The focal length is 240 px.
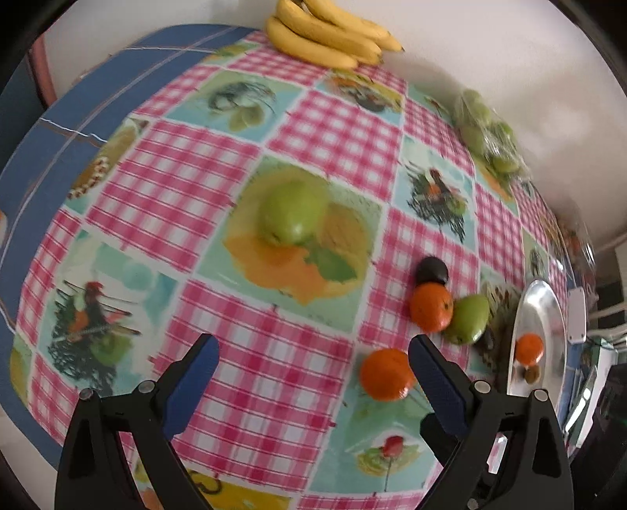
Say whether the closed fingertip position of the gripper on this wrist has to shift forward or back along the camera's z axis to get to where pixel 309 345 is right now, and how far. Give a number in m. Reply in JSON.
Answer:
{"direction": "forward", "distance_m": 0.021}

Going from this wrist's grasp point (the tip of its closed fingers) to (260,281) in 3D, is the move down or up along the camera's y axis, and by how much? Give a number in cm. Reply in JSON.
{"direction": "up", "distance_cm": 2.7}

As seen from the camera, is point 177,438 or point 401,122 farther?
point 401,122

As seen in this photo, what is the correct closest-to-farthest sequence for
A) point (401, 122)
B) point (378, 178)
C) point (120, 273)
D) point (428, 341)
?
point (428, 341) < point (120, 273) < point (378, 178) < point (401, 122)

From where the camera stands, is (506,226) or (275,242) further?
(506,226)

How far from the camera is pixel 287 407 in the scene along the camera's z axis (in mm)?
136

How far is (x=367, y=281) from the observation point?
6.92 inches

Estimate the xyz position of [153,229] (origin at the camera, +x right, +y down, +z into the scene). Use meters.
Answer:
(-0.115, -0.029, 0.145)

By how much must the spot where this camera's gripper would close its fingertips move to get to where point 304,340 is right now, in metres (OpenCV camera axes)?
(-0.005, 0.011, 0.021)

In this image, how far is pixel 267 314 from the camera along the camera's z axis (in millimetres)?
151

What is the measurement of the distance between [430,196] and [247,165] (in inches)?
7.16

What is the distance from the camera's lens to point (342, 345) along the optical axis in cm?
15.7

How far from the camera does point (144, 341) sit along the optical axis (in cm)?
12.3

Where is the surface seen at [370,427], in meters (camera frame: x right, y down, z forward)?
(0.042, 0.114, 0.144)

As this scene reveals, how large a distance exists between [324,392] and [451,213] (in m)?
0.216

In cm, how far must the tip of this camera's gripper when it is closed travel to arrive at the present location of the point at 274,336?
3.0

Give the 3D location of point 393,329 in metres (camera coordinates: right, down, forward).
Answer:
(0.061, 0.045, 0.170)

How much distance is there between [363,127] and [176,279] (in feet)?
0.766

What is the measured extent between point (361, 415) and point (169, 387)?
13.2cm

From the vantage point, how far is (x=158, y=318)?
5.15 inches

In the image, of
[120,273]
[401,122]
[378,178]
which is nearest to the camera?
[120,273]

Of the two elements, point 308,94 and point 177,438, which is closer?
point 177,438

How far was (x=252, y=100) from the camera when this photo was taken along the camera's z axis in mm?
203

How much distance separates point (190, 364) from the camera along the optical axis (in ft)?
0.254

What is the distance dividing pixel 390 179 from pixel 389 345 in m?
0.151

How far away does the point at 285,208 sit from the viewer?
140mm

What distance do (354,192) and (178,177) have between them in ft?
0.482
